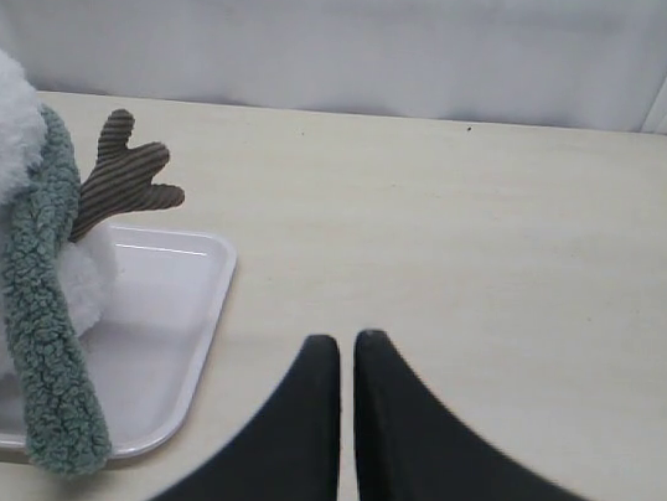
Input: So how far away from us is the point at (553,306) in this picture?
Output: 443 millimeters
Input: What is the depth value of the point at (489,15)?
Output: 622 millimeters
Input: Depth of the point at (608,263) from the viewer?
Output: 493 millimeters
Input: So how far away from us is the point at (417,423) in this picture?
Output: 82 millimeters
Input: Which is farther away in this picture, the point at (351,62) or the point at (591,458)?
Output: the point at (351,62)
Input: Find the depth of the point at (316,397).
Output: 90 millimeters
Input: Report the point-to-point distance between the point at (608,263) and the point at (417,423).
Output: 460 millimeters
